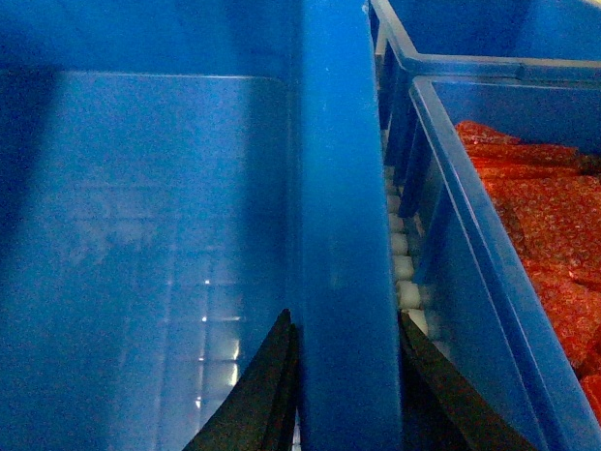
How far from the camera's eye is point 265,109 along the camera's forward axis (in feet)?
0.920

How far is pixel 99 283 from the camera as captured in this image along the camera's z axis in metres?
0.227

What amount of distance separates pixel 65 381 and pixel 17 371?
2.6 centimetres

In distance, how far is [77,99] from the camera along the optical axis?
0.906ft

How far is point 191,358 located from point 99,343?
5.1 centimetres

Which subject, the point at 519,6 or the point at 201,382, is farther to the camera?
the point at 519,6

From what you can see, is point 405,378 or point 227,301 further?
point 227,301

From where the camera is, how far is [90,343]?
213 mm

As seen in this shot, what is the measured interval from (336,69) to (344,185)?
29 millimetres

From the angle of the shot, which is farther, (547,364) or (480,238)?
(480,238)

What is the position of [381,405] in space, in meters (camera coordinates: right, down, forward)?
(0.014, 0.032, 0.068)

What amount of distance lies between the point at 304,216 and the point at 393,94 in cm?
38.1

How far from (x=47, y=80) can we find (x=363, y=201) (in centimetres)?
29.3

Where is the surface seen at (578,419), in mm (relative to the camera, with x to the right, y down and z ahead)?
(103, 72, 140)

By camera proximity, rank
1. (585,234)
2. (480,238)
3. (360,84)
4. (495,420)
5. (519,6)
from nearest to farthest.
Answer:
(495,420) → (360,84) → (480,238) → (585,234) → (519,6)

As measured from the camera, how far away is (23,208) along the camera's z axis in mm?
245

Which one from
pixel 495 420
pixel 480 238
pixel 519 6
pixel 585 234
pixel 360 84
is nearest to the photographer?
pixel 495 420

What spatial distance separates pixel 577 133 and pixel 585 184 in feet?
0.334

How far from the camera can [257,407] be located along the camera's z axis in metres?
0.066

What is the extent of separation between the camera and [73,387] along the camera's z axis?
0.668ft

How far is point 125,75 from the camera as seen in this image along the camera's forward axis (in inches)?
11.02

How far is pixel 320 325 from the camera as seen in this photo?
2.89 inches

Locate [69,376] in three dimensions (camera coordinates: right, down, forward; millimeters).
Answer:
(-122, 80, 206)
